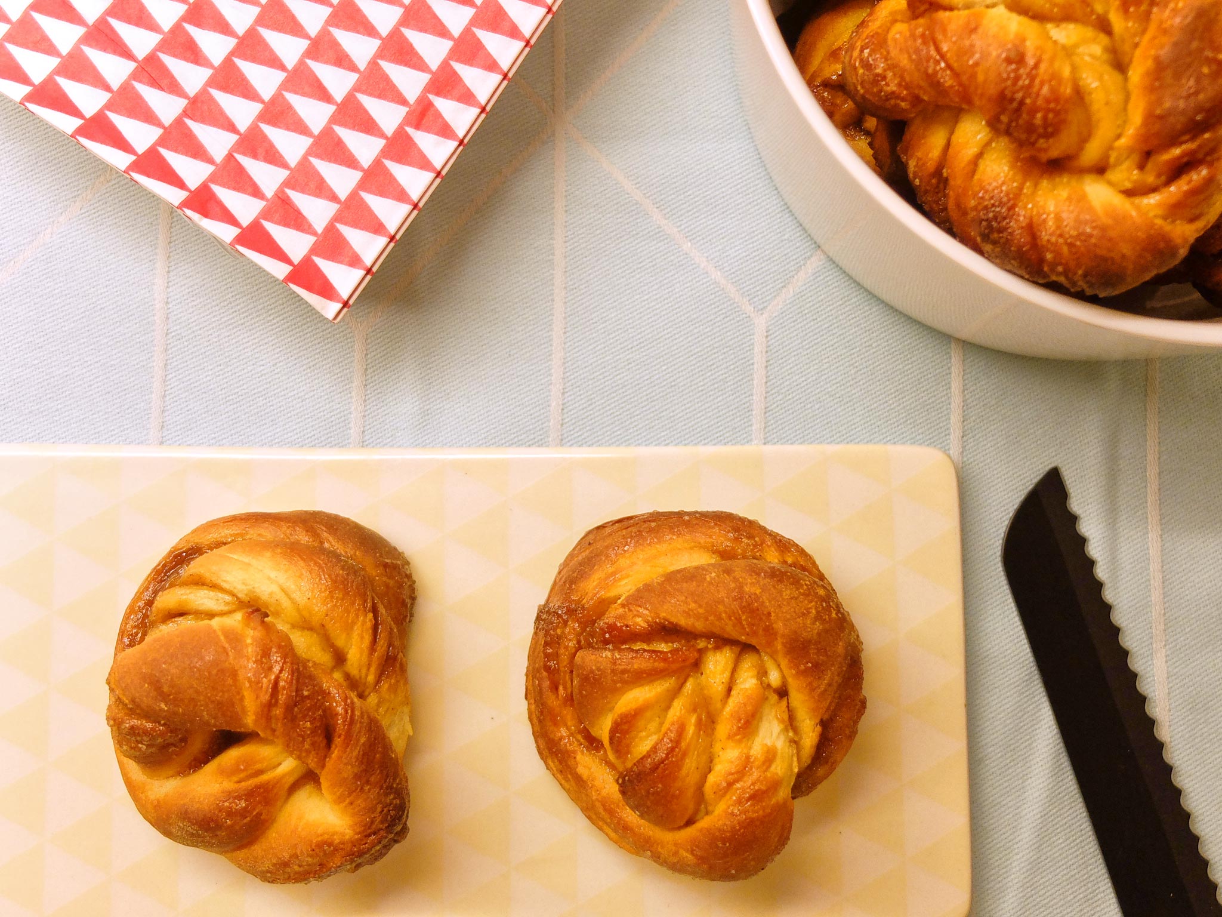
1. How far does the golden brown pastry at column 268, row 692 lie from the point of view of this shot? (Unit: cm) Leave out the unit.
37.3
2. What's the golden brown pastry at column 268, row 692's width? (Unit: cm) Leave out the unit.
7.7
